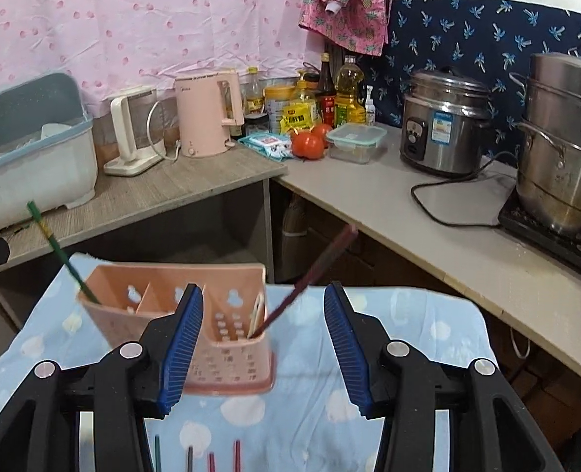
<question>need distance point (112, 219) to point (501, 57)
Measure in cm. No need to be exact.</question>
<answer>110 centimetres</answer>
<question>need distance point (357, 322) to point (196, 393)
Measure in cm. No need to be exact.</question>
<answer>30 centimetres</answer>
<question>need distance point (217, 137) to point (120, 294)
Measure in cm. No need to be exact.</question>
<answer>60 centimetres</answer>
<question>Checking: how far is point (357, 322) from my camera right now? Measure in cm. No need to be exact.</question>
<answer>9 centimetres</answer>
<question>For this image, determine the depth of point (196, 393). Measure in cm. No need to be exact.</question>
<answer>31 centimetres</answer>
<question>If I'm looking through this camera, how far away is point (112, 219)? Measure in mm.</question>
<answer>534 millimetres</answer>
